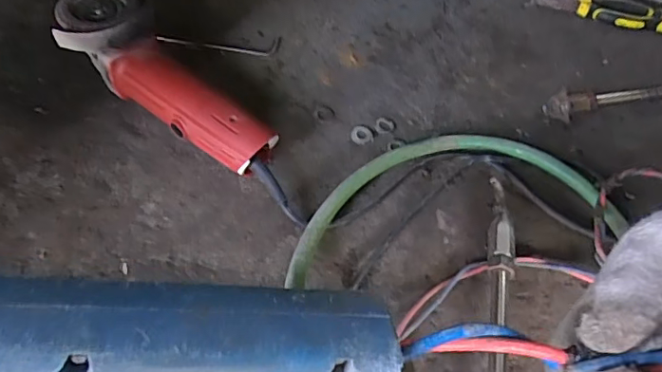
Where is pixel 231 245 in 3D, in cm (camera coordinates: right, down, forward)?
(-9.5, 5.6, 50.9)

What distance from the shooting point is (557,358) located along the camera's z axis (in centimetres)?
17.5

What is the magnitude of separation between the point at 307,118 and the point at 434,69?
196mm

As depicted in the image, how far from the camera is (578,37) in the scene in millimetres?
755

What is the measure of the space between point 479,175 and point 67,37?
0.460 metres

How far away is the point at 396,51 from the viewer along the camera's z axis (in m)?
0.708

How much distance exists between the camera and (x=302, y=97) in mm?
641

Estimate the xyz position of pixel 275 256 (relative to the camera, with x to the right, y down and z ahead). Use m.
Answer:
(-0.052, 0.066, 0.502)

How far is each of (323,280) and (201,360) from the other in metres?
0.353

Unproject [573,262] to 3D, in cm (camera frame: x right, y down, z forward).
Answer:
(23.8, 7.4, 52.6)

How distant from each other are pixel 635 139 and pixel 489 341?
1.877 feet

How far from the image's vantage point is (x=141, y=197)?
536mm

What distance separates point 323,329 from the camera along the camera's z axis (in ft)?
0.524

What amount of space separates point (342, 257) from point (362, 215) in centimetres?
4.9

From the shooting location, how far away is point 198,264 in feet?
1.633

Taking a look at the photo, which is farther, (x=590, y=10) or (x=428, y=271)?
(x=590, y=10)

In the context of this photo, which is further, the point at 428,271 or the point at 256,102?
the point at 256,102

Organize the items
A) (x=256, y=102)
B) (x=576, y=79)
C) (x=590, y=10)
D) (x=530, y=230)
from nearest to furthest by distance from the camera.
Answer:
(x=530, y=230), (x=256, y=102), (x=576, y=79), (x=590, y=10)

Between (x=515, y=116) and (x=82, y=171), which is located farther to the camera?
(x=515, y=116)

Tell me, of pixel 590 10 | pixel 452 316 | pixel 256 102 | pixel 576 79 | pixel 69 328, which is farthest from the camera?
pixel 590 10

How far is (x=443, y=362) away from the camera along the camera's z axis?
448 mm

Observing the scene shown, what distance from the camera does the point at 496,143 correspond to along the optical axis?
0.586 metres
